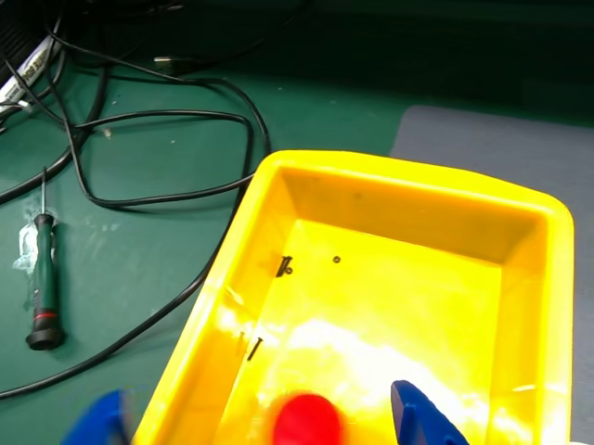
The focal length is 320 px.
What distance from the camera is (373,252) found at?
208 millimetres

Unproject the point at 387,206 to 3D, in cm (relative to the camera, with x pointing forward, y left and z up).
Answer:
(18.5, -5.3, 1.2)

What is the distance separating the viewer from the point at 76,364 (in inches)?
8.51

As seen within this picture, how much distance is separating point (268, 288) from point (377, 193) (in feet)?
0.30

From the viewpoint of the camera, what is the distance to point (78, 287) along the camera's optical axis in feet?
0.81

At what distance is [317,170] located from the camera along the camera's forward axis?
18.2 cm

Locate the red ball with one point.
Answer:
(306, 419)

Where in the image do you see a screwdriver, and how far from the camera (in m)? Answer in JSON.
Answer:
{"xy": [43, 288], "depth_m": 0.239}

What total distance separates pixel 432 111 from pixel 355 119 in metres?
0.06

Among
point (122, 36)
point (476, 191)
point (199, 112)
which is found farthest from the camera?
point (122, 36)

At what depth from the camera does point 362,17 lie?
322mm

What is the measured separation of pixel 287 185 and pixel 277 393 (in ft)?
0.40

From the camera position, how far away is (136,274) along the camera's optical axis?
240 millimetres

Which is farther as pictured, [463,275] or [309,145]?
[309,145]

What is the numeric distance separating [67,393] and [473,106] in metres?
0.35

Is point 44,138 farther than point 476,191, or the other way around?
point 44,138

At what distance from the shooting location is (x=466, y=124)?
0.24m

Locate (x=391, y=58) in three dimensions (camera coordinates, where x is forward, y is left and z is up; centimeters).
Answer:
(28.8, -8.5, 15.0)

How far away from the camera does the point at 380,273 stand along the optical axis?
0.20 m
